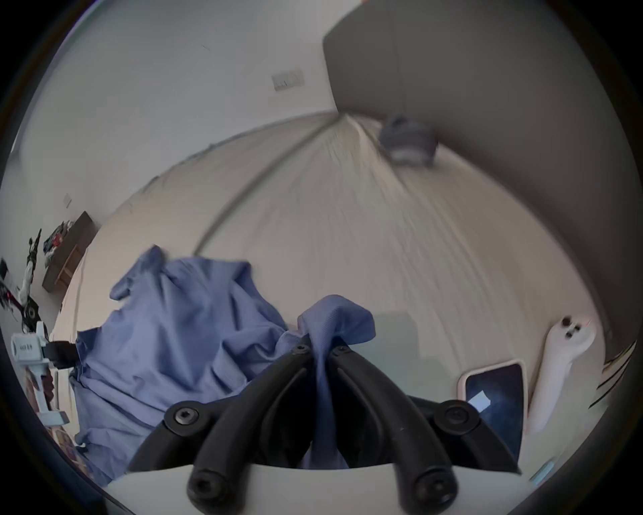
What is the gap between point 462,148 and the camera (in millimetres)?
303

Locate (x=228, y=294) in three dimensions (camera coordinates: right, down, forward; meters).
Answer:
(-0.105, 0.041, 0.194)

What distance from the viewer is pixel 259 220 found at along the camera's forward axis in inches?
11.96

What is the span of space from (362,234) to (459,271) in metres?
0.13

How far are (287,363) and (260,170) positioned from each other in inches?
20.29

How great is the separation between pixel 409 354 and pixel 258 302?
6.15 inches

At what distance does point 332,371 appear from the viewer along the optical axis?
0.260ft

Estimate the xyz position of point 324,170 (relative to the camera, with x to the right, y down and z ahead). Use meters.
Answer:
(0.005, -0.190, 0.387)

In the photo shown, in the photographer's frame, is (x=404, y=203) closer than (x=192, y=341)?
No

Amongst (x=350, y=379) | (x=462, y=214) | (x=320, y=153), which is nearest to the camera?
(x=350, y=379)

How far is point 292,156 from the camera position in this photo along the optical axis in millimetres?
494

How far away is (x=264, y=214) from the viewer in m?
0.31

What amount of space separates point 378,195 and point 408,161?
0.362 feet

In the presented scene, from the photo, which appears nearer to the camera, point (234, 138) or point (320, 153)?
point (320, 153)

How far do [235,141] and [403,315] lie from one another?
1259 millimetres

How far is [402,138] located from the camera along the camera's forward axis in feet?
0.93

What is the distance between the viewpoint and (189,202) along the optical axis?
0.46 metres

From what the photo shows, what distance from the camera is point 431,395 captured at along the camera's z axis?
112 mm

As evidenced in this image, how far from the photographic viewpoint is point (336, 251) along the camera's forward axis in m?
0.23

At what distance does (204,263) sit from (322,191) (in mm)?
227

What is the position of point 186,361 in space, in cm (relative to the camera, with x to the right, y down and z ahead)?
(-14.3, 11.0, 14.9)

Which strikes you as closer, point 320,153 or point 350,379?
point 350,379

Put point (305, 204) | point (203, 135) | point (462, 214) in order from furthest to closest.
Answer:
point (203, 135), point (305, 204), point (462, 214)
